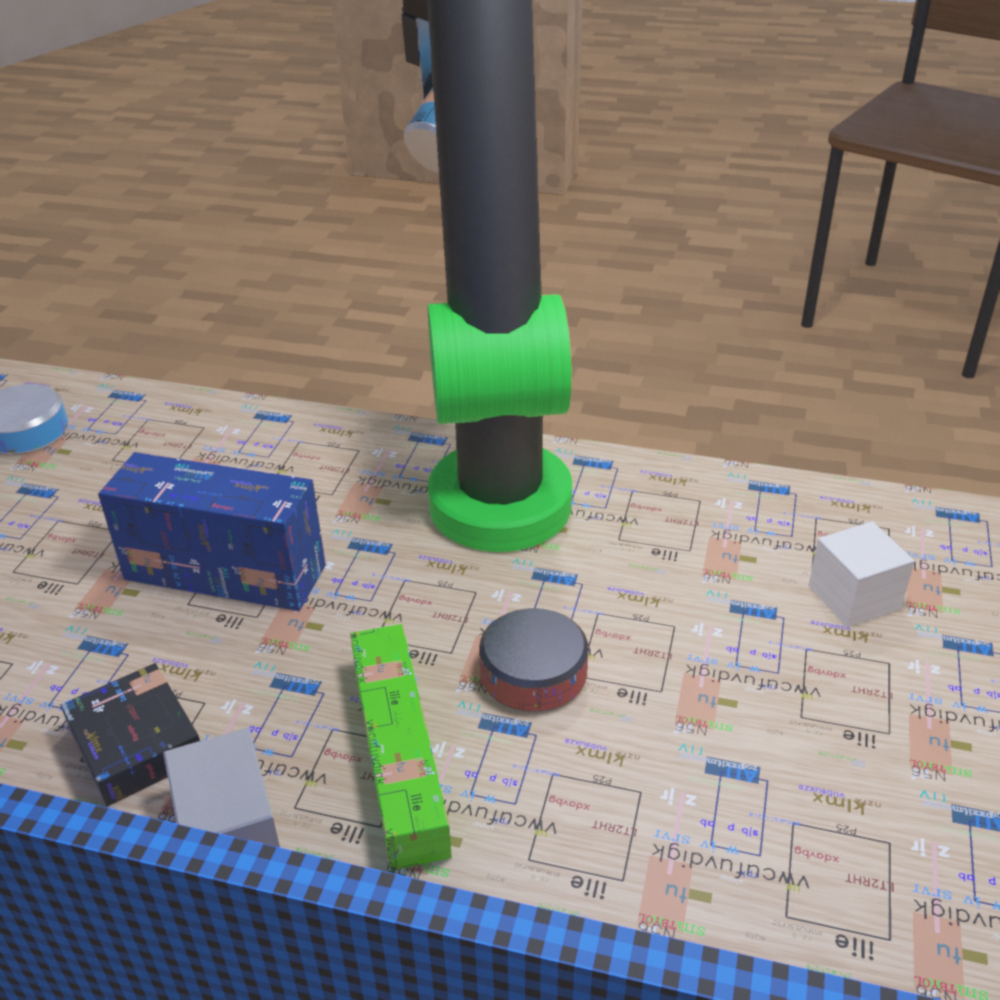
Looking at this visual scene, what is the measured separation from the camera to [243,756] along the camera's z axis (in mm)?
780

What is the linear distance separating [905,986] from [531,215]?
0.600 metres

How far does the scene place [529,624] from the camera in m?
0.888

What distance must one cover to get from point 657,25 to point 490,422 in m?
4.059

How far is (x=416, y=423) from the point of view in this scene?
1.168 meters

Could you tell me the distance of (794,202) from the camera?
3.190 metres

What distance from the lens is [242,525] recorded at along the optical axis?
906mm

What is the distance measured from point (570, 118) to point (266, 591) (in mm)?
2538

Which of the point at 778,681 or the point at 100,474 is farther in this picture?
the point at 100,474

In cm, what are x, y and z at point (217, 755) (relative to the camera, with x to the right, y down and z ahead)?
(-19.5, 17.7, 78.1)

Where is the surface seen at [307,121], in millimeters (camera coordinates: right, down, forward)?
(-640, -1258, 3751)

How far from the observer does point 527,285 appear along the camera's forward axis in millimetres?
902

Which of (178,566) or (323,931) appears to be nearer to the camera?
(323,931)

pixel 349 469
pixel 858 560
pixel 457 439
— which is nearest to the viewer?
pixel 858 560

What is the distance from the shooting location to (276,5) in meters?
4.833

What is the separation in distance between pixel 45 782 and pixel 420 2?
2.348ft

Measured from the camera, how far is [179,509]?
0.913 m

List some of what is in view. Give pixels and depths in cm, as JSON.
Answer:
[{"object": "block", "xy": [221, 788], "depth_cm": 75.9}]
